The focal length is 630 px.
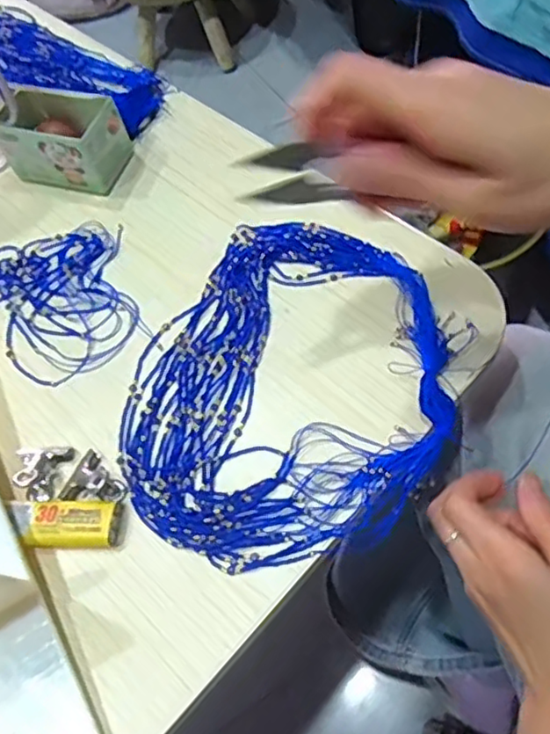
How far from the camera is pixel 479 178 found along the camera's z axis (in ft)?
0.75

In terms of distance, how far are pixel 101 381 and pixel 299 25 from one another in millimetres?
1163

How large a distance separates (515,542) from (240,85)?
1119 mm

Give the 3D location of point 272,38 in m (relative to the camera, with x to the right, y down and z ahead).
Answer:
(-0.003, -0.657, 1.270)

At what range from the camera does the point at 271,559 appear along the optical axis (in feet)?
1.04

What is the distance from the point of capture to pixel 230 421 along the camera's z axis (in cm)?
35.6

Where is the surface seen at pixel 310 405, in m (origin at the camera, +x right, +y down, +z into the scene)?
(0.020, 0.022, 0.353)

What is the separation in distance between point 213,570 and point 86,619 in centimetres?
6.6

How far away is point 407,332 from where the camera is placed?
36.4 cm

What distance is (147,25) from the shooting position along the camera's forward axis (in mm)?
1230

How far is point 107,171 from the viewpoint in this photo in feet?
1.48

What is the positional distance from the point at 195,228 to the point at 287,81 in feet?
2.92

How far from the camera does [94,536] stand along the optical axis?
0.33 meters

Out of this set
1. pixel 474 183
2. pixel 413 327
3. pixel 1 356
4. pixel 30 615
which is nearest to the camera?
pixel 474 183

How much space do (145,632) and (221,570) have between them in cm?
4.6

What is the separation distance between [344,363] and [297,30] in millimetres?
1147

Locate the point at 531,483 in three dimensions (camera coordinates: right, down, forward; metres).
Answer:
(0.144, 0.065, 0.347)

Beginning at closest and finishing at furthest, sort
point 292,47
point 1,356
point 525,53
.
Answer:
point 1,356 → point 525,53 → point 292,47

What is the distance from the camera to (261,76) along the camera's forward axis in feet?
4.00

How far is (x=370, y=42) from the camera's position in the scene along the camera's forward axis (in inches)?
41.36

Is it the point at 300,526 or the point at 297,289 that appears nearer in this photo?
the point at 300,526

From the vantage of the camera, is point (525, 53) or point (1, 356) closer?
point (1, 356)
